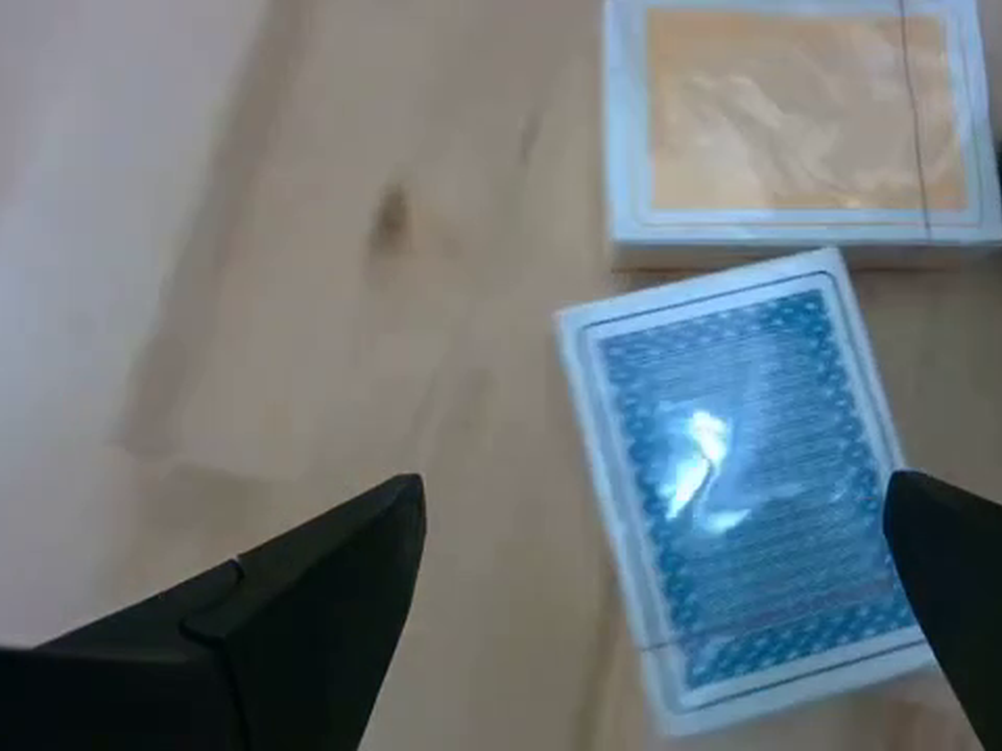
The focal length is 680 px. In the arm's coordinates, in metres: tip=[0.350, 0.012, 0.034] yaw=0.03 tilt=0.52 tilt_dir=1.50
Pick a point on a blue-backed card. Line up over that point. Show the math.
Blue-backed card: at (750, 491)
Where the gripper would land: (642, 499)
Gap right in the picture ≈ 0.022 m
Gap up in the picture ≈ 0.001 m
Picture right, in the arm's axes = (cos(yaw), sin(yaw)) = (cos(0.03), sin(0.03)) = (1.000, 0.030)
Picture up, in the arm's axes = (-sin(yaw), cos(yaw)) = (-0.030, 1.000)
Move = gap right × picture right + gap up × picture up = 0.022 × (1.000, 0.030) + 0.001 × (-0.030, 1.000) = (0.022, 0.002) m
New position = tip + move = (0.350, 0.012) + (0.022, 0.002) = (0.372, 0.014) m
Distance to move = √(0.022² + 0.002²) = 0.022 m
Lined up already (within 0.02 m)? 0.022 ≥ 0.02, so no
